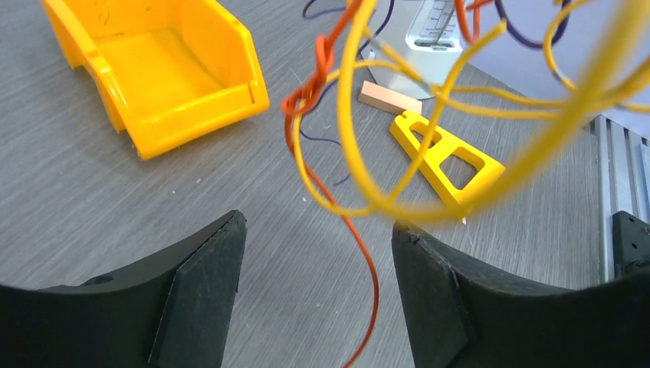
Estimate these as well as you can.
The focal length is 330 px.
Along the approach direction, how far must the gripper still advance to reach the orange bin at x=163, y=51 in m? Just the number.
0.250

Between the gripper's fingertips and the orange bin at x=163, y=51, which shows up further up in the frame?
the orange bin at x=163, y=51

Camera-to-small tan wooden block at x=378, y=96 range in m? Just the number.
0.383

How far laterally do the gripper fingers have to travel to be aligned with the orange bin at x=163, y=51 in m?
left 0.167

